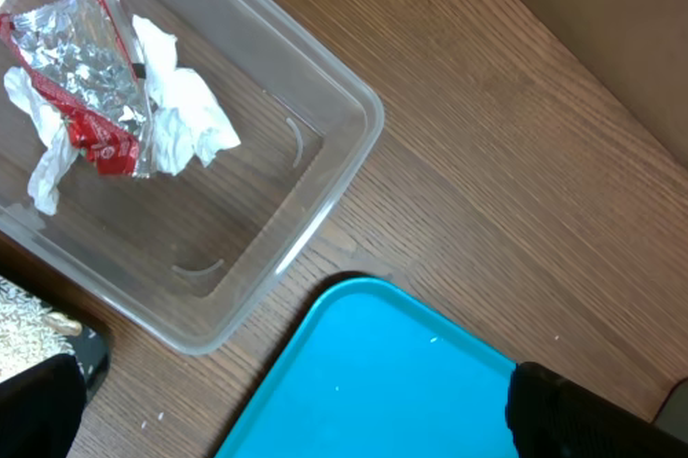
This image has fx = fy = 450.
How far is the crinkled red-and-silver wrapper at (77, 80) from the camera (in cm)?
26.6
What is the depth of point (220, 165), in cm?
34.4
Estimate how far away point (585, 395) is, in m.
0.075
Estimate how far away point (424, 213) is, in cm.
37.3
